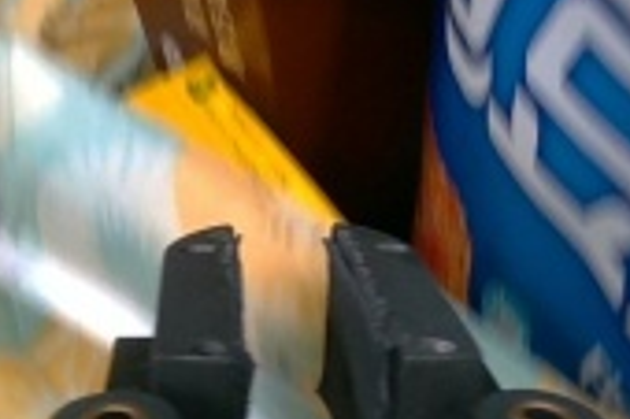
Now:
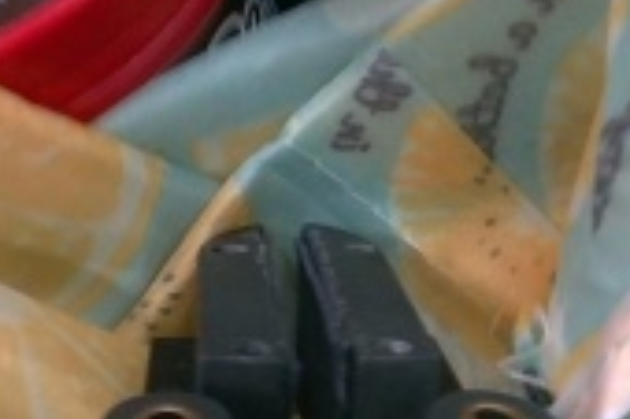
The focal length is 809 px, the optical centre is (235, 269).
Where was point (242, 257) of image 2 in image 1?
on the gripper
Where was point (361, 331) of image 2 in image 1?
on the gripper
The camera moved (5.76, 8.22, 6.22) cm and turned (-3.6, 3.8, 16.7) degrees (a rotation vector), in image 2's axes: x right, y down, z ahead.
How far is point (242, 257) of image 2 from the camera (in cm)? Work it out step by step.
Match in image 1: it moves with the camera, so can't triangulate
Estimated depth ≈ 9.3 cm
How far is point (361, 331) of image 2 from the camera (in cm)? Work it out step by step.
Match in image 1: it moves with the camera, so can't triangulate
Estimated depth ≈ 7.6 cm
